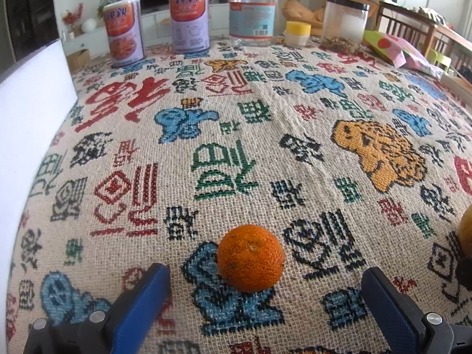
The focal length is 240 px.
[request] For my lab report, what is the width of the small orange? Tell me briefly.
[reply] Probably around 1.2in.
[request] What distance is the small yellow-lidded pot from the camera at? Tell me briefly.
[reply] Maybe 13.5in.
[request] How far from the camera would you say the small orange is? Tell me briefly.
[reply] Roughly 3.9in.
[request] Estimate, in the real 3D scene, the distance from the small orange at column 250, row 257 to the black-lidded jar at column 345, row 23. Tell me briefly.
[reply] Roughly 18.1in in a straight line.
